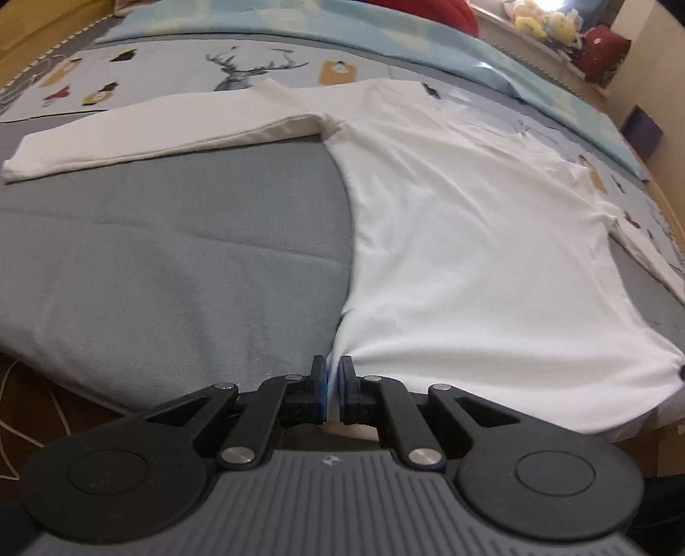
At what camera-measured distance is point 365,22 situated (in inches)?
24.27

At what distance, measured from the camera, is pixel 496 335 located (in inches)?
10.44

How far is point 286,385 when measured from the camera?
0.103m

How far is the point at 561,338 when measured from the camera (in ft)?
0.919

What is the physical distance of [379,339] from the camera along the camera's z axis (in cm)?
23.4

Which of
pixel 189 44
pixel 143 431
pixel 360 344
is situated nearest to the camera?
pixel 143 431

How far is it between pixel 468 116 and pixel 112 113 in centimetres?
59.4

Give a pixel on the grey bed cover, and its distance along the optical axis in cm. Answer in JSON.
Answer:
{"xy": [171, 265], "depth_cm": 24.1}

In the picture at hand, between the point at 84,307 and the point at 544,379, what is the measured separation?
16.71 inches

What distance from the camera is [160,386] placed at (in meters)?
0.195

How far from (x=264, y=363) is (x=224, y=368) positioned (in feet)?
0.095

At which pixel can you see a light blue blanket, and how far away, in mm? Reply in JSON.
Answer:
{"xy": [299, 21], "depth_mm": 556}

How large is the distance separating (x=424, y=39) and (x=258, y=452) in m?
0.930

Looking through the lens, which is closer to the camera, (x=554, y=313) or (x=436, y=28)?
(x=554, y=313)

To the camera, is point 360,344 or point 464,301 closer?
point 360,344

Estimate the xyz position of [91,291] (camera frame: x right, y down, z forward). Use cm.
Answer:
(-20.6, 0.4, 21.4)

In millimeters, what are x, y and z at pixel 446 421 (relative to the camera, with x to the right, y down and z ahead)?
(31, 38, 80)

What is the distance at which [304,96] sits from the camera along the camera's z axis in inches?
16.00

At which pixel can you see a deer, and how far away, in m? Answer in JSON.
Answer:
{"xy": [243, 72], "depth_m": 0.425}

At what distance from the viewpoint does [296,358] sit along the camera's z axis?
22.6cm

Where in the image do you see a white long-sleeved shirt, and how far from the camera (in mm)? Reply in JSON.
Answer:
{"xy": [463, 239], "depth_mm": 316}
